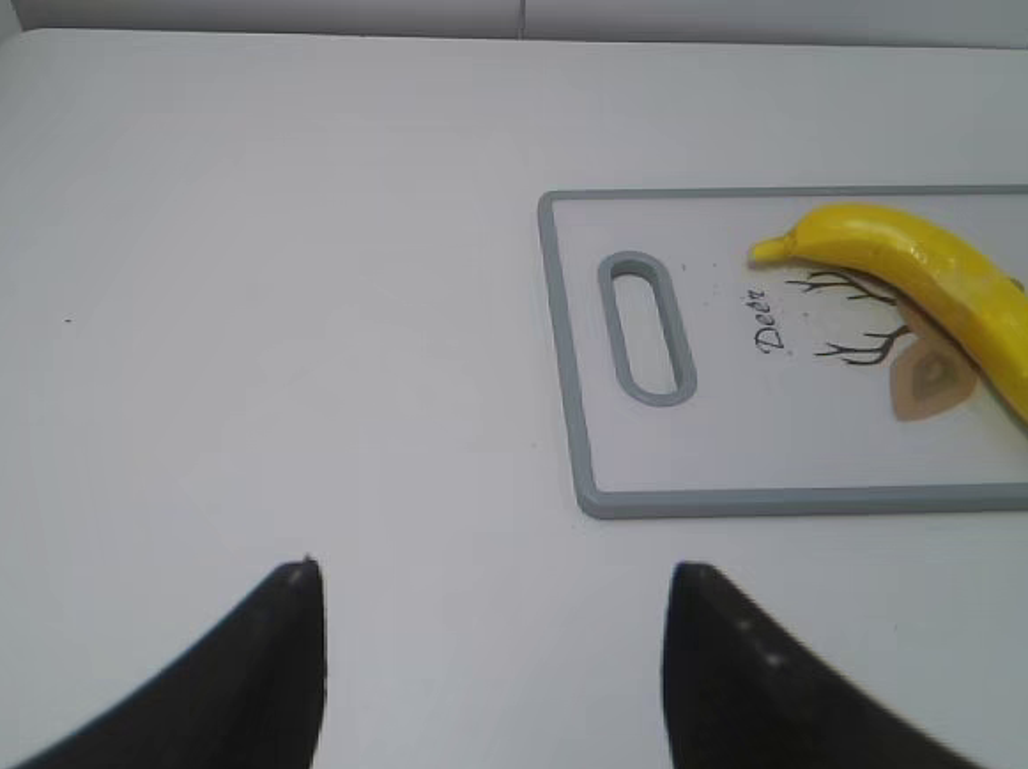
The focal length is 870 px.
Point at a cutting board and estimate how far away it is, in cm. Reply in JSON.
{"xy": [729, 388], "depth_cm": 43.0}
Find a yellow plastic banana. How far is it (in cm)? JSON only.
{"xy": [894, 246], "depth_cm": 45.9}
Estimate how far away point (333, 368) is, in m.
0.440
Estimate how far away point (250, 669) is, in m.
0.088
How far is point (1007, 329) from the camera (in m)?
0.419
